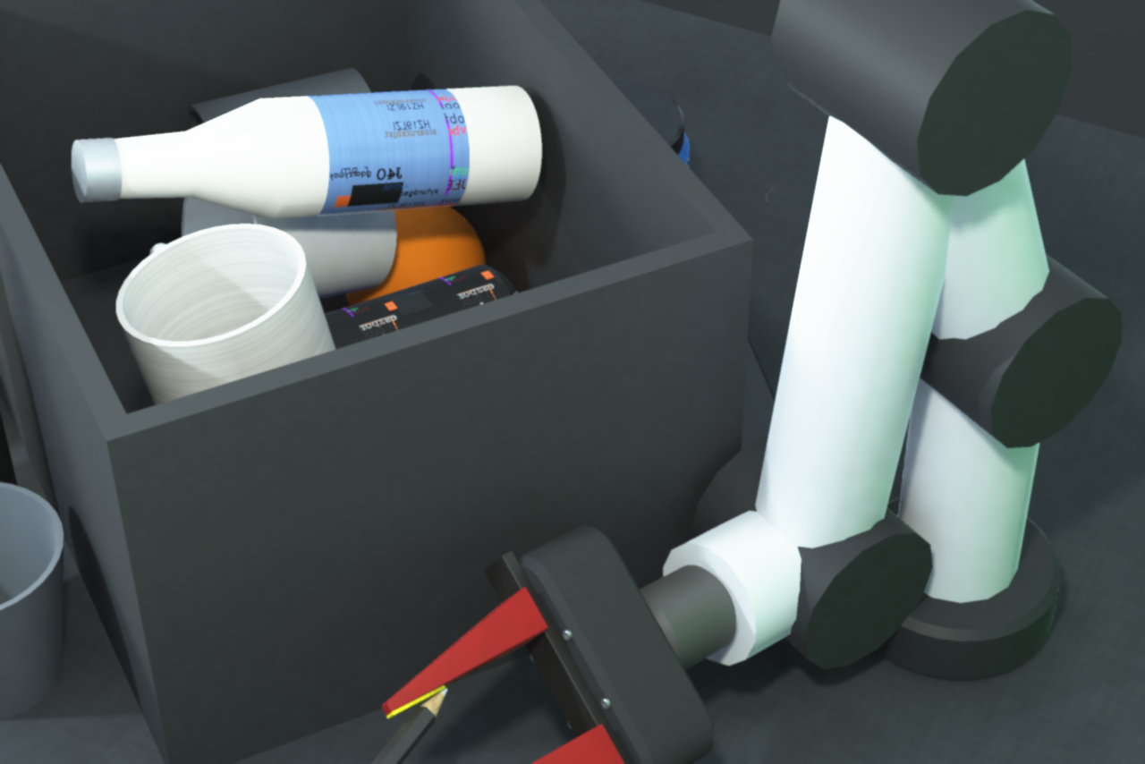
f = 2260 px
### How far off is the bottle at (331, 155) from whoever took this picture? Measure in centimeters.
110.9 cm.

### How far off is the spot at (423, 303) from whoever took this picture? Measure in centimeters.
112.8 cm.

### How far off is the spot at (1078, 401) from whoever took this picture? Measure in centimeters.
102.0 cm.

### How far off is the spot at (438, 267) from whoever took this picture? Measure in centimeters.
124.1 cm.

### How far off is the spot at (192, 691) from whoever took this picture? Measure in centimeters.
103.0 cm.

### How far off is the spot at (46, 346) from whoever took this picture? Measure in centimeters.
101.0 cm.

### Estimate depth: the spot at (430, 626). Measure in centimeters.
107.7 cm.

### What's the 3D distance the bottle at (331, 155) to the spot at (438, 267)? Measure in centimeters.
14.8 cm.

